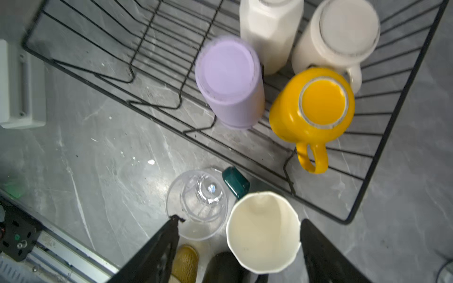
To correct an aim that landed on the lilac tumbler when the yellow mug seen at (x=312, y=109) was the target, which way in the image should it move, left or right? right
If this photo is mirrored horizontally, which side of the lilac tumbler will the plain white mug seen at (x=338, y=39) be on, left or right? left
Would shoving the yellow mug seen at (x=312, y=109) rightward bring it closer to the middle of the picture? no
